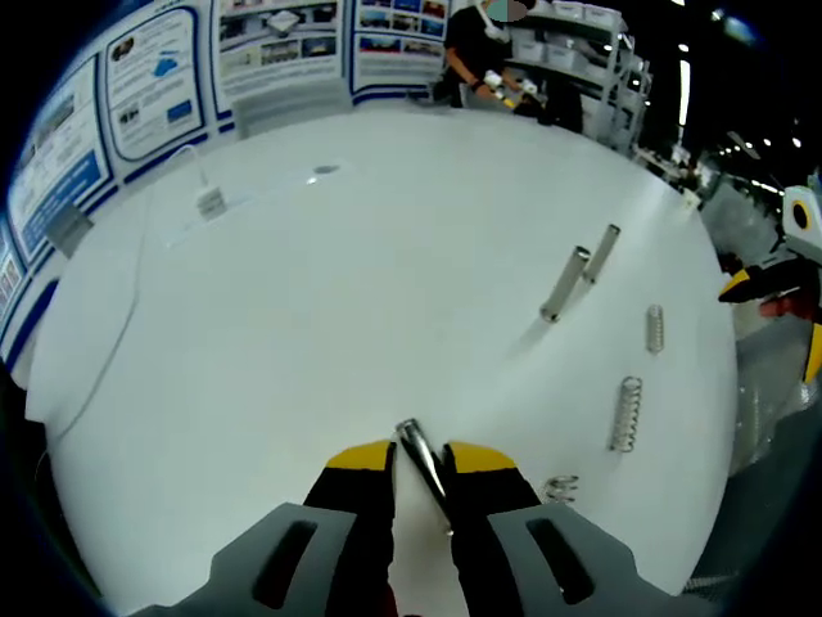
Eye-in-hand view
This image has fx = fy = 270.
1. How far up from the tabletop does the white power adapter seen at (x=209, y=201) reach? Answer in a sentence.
The white power adapter seen at (x=209, y=201) rises 1.5 in from the tabletop.
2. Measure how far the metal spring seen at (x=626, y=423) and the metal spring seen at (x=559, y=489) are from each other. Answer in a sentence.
The real-world distance between the metal spring seen at (x=626, y=423) and the metal spring seen at (x=559, y=489) is approximately 2.3 in.
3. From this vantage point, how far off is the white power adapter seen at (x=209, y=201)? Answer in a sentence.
In this image, the depth of the white power adapter seen at (x=209, y=201) is roughly 9.1 in.
